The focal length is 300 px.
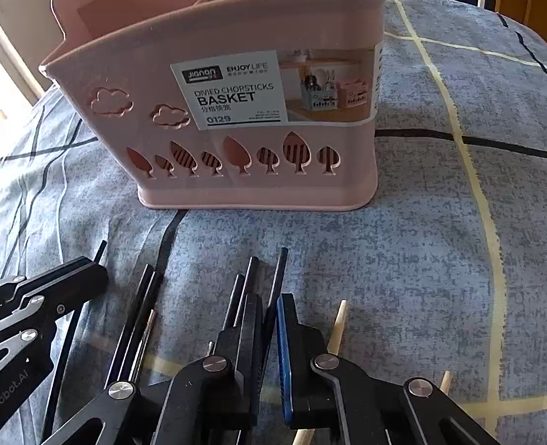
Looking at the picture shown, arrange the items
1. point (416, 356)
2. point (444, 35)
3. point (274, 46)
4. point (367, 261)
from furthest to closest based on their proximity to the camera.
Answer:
point (444, 35), point (367, 261), point (416, 356), point (274, 46)

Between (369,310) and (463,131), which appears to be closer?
(369,310)

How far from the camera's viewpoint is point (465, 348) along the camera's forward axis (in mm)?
102

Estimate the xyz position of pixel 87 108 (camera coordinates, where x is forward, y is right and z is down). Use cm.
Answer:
(11.5, -8.7, -5.4)

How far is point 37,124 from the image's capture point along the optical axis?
0.297 meters

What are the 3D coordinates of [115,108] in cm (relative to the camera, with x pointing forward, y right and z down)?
(11.5, -7.0, -5.1)

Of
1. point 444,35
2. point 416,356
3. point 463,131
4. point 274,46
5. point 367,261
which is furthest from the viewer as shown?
point 444,35

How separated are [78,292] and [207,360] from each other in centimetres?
9.5

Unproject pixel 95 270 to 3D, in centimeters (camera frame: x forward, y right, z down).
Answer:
(14.4, -9.8, 2.6)

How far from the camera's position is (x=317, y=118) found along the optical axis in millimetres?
111

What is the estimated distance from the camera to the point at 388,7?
0.283 m

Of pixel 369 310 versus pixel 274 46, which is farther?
pixel 369 310

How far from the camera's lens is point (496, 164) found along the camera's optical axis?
0.479 ft

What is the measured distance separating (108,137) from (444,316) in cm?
18.1

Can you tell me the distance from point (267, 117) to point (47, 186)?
22.6 centimetres

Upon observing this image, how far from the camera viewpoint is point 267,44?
0.276ft

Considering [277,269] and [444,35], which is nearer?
[277,269]

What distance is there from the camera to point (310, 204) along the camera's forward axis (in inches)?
6.03

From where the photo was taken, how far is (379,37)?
3.18 inches

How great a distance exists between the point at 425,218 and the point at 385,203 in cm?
2.3

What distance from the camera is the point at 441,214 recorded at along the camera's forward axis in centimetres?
13.8

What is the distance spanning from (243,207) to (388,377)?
11.2 cm

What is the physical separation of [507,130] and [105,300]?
0.283 meters
